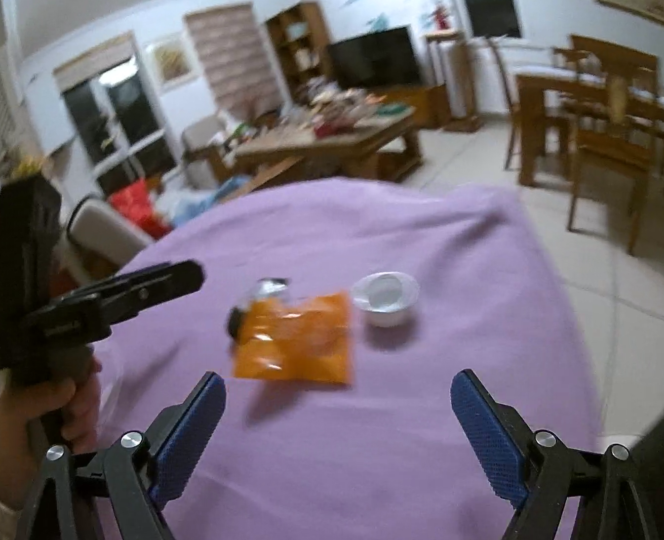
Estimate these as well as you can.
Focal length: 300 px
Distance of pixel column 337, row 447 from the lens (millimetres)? Around 139 millimetres
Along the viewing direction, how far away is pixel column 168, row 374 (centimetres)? Around 21.5 centimetres
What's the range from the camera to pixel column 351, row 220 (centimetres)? Around 29.0 centimetres
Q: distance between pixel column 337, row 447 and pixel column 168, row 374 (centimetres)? Around 15.8 centimetres
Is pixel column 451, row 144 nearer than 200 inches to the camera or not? Yes
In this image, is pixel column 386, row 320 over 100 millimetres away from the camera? Yes
